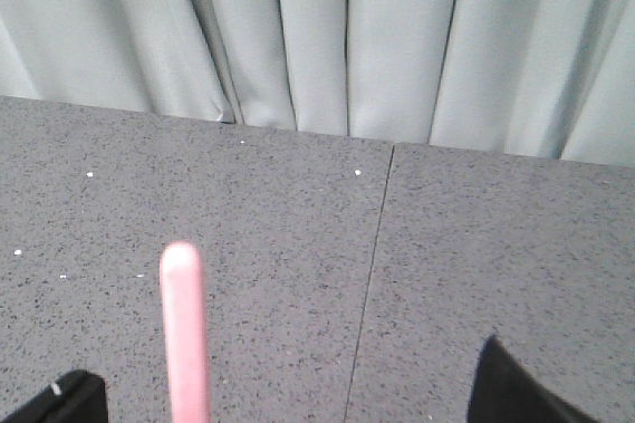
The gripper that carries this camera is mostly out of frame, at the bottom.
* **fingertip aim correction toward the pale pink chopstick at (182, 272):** left by 1.9 cm, up by 3.4 cm
